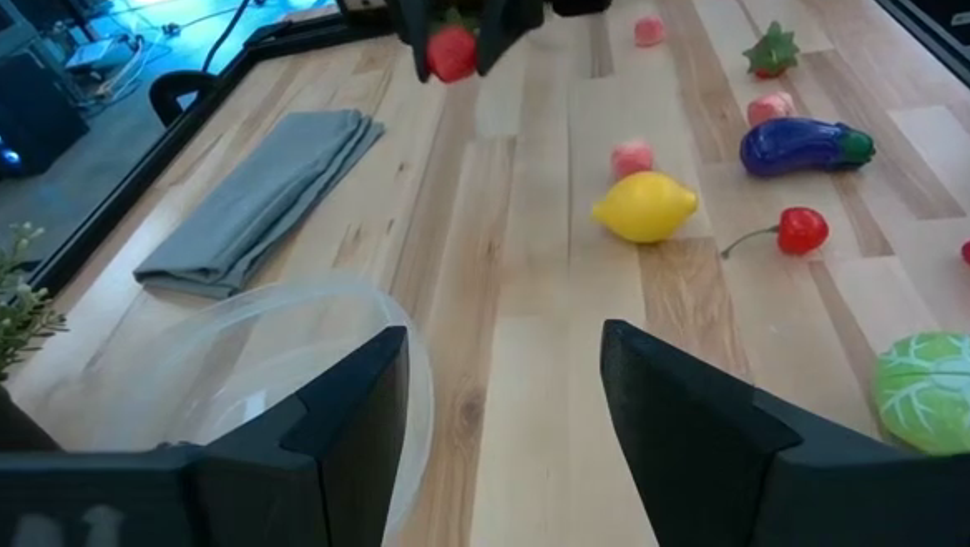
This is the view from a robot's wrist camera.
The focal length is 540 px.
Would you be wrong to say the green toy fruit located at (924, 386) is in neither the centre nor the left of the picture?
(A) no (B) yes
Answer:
(A)
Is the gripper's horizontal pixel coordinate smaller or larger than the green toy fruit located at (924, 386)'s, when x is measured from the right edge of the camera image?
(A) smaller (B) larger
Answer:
(B)
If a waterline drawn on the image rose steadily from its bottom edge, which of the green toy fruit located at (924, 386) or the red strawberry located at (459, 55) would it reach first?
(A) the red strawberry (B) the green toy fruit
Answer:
(B)
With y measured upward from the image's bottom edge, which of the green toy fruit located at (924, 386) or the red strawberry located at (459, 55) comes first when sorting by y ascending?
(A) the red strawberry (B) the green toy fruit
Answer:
(B)
